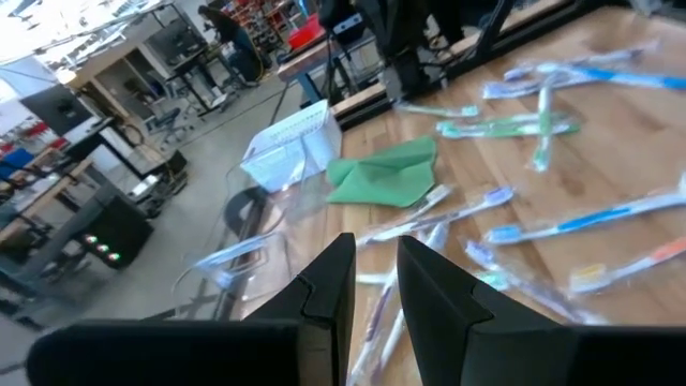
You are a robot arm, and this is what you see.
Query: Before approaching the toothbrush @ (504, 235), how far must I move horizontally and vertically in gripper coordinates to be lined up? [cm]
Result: You'd move 15.8 centimeters right and 10.9 centimeters down.
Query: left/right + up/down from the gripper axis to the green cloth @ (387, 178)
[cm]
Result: Move 5.4 centimeters right and 10.4 centimeters down.
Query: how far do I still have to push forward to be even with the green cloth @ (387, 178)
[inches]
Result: Approximately 16.7 inches.
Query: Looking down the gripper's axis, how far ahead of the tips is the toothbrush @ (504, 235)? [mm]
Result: 235 millimeters from the fingertips.
